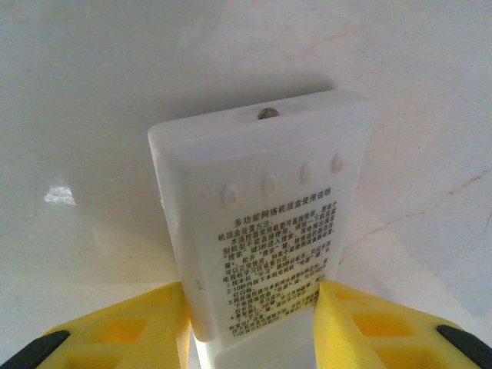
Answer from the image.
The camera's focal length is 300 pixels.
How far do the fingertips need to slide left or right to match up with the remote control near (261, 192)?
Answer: 2mm to the right
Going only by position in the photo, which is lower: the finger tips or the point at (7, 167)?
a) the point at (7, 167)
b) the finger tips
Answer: b
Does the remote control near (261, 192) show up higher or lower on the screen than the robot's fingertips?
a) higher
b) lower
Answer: a
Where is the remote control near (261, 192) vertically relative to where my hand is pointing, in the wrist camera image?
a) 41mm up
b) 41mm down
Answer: a
